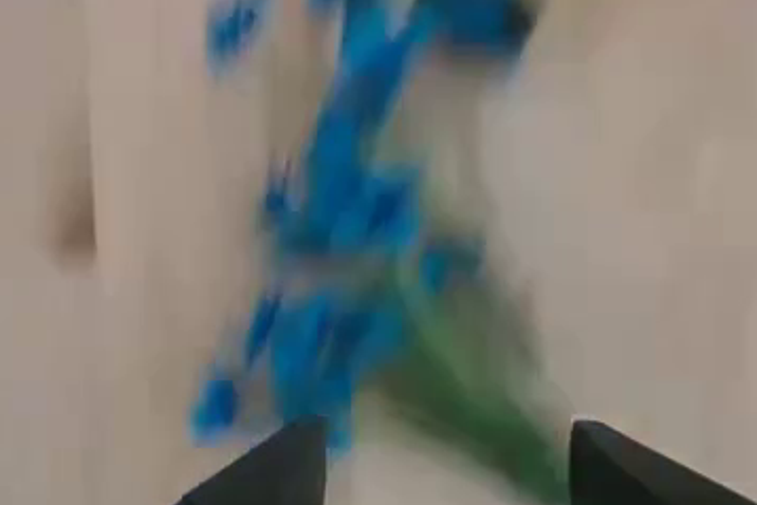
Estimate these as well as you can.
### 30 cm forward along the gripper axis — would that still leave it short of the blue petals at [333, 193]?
Nope.

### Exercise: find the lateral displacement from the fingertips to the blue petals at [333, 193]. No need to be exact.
3 cm to the left.

